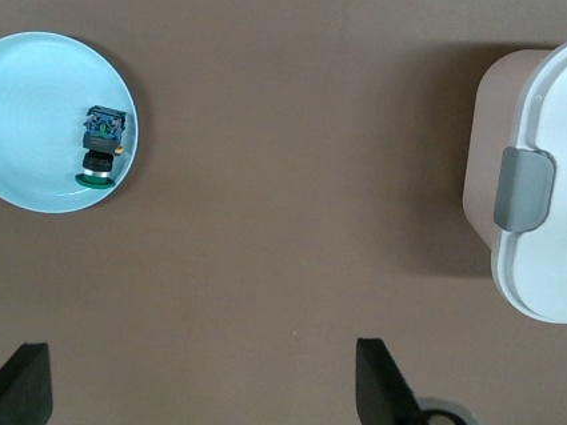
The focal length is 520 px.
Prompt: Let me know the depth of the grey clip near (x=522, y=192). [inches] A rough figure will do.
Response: From where the picture was taken, the grey clip near (x=522, y=192) is about 15 in away.

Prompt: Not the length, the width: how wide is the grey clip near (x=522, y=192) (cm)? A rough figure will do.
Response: For the grey clip near (x=522, y=192), the width is 4 cm.

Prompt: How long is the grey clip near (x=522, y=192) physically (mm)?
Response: A ruler laid along the grey clip near (x=522, y=192) would read about 66 mm.

